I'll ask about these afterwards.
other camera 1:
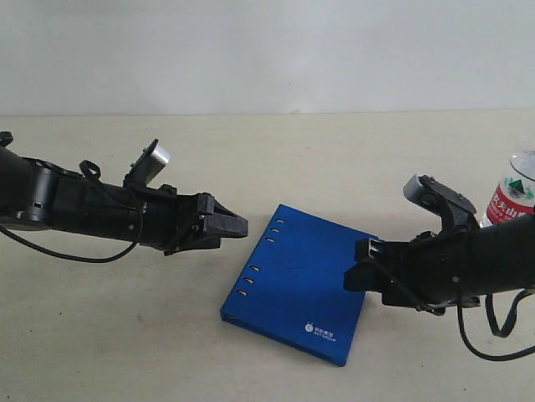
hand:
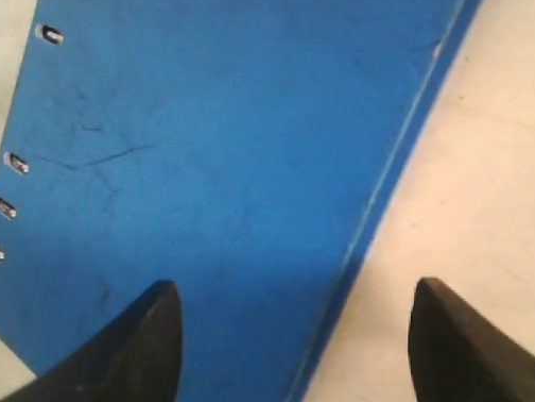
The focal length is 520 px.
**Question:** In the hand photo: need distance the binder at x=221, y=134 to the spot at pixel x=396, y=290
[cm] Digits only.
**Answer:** 6.7

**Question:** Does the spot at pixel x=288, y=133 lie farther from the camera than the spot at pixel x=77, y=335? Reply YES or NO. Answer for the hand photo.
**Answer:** NO

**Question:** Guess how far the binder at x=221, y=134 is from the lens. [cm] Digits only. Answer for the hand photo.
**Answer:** 15.5

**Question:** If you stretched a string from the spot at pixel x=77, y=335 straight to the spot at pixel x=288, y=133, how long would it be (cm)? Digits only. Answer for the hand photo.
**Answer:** 11.1

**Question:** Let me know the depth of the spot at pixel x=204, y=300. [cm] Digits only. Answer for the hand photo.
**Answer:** 16.0

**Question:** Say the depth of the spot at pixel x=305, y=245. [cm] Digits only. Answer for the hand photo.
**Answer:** 14.1

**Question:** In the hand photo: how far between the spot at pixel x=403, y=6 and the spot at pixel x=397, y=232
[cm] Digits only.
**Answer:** 5.7

